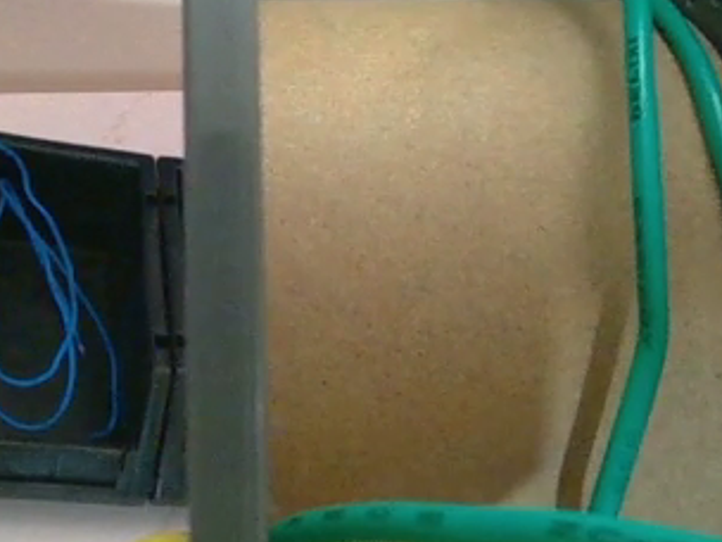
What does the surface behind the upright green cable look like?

A plain tan, speckled board

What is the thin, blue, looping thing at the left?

A thin blue wire

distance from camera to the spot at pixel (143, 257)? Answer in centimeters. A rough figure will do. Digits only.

46

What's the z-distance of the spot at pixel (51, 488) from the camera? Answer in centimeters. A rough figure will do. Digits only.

41

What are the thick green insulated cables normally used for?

Carrying electricity

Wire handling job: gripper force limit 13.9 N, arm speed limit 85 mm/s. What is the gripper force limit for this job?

The gripper force limit is 13.9 N.

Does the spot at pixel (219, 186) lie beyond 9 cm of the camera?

No.

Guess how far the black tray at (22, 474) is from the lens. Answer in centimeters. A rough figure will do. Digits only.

40

